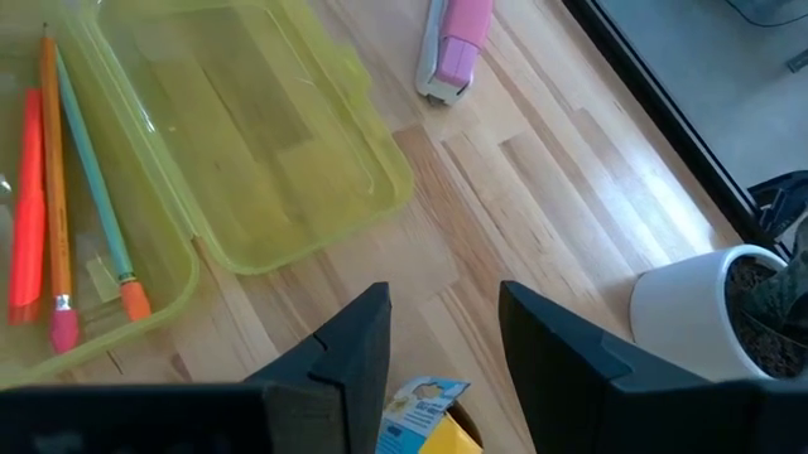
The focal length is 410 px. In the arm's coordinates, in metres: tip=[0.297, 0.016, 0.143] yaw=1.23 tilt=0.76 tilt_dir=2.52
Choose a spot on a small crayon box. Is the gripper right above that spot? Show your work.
Small crayon box: at (422, 414)
Going straight down, the gripper lands at: (362, 346)
Offset right in the image ≈ 0.024 m
Offset up in the image ≈ -0.036 m
Image right, in the arm's axes = (cos(yaw), sin(yaw)) = (cos(1.23), sin(1.23)) = (0.334, 0.942)
Image up, in the arm's axes = (-sin(yaw), cos(yaw)) = (-0.942, 0.334)
Move = offset right × image right + offset up × image up = 0.024 × (0.334, 0.942) + (-0.036) × (-0.942, 0.334) = (0.042, 0.011) m
New position = tip + move = (0.297, 0.016) + (0.042, 0.011) = (0.339, 0.027) m
Length of the move = √(0.042² + 0.011²) = 0.043 m
Lined up (within 0.02 m)? 0.043 ≥ 0.02, so no
